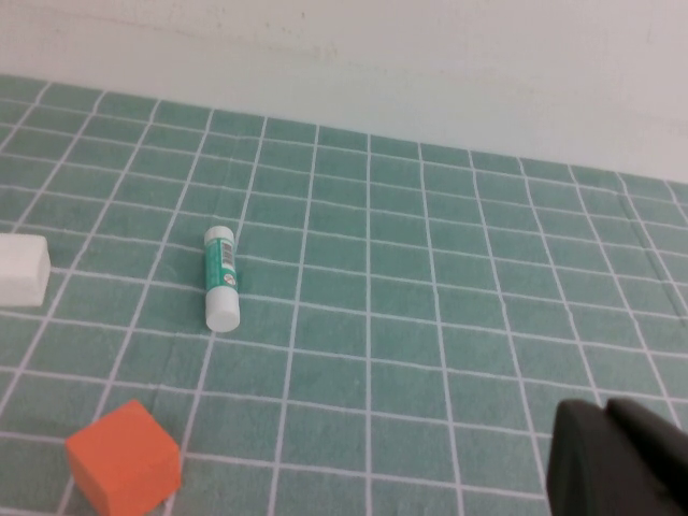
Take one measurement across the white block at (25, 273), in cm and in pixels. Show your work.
Physical size ~ 4.4 cm
Opposite edges: (25, 234), (25, 306)
Apparent size = 306 - 234 = 72 px
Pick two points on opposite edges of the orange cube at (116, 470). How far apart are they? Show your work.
Physical size ~ 4.7 cm
Opposite edges: (83, 492), (169, 435)
Apparent size = sqrt((169 - 83)**2 + (492 - 435)**2) = 103 px
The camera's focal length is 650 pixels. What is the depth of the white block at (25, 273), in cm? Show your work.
Depth = focal length * physical size / apparent size = 650 * 4.4 / 72 = 39.7 cm
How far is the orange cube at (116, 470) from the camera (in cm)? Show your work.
Depth = focal length * physical size / apparent size = 650 * 4.7 / 103 = 29.7 cm
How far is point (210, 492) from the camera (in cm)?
32.8
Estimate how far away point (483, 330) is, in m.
0.45
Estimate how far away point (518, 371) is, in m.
0.43
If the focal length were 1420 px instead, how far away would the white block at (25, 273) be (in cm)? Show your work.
Depth = focal length * physical size / apparent size = 1420 * 4.4 / 72 = 86.8 cm
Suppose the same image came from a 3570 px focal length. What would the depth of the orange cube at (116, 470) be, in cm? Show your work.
Depth = focal length * physical size / apparent size = 3570 * 4.7 / 103 = 162.9 cm
